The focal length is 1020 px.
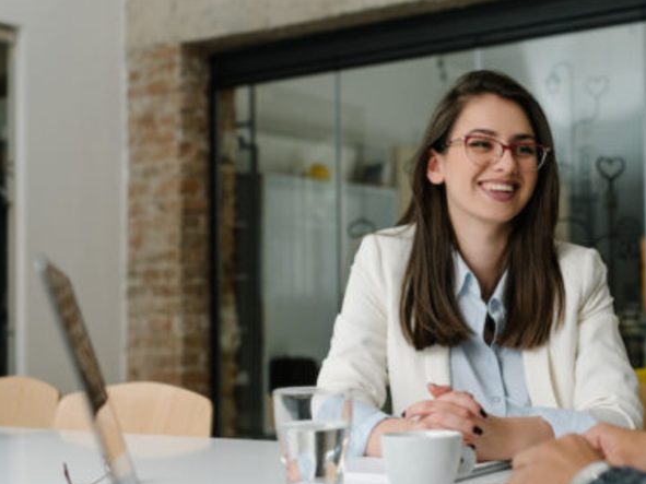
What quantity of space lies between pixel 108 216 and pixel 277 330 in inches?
38.4

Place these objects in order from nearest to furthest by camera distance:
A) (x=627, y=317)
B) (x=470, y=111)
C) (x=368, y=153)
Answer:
1. (x=470, y=111)
2. (x=627, y=317)
3. (x=368, y=153)

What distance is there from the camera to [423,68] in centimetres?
436

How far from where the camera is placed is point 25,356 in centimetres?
457

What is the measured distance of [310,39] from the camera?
466 cm

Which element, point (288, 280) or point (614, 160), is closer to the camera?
point (614, 160)

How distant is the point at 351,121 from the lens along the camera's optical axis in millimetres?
4581

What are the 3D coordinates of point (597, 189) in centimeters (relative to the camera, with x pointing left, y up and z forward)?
(-105, 20, 381)

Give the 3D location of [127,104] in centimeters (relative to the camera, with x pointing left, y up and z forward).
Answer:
(95, 67, 509)

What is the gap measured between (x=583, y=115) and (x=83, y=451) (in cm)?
259

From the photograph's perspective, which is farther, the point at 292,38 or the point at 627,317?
the point at 292,38

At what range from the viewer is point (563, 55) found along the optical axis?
3.95m

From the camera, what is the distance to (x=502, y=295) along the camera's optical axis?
2.05 meters

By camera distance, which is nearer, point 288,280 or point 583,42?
point 583,42

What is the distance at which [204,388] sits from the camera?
4911mm

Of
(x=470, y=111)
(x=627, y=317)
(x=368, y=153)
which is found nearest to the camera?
(x=470, y=111)

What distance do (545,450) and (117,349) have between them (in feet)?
13.5

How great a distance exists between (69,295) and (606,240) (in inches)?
120

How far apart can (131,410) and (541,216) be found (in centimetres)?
106

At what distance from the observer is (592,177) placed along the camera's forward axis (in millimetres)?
3819

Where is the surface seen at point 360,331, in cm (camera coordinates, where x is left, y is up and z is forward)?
(-8, -18, 208)

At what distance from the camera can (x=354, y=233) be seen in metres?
4.57

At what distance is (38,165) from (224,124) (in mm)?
892
